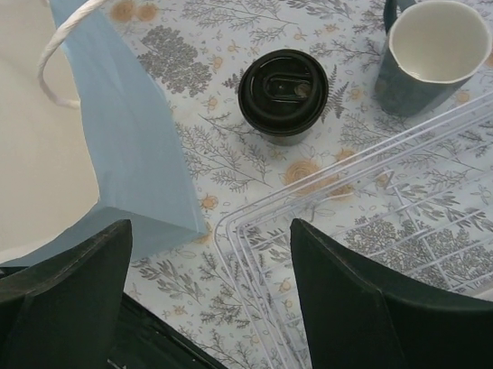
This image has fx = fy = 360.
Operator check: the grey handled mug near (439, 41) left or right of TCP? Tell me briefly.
Looks like right.
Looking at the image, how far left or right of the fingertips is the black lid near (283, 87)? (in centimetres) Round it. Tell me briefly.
It's 7 cm to the right.
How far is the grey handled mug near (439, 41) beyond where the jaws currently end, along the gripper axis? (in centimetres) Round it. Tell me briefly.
Looks like 23 cm.
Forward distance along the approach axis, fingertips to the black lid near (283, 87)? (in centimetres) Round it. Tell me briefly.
Roughly 21 cm ahead of the tips.
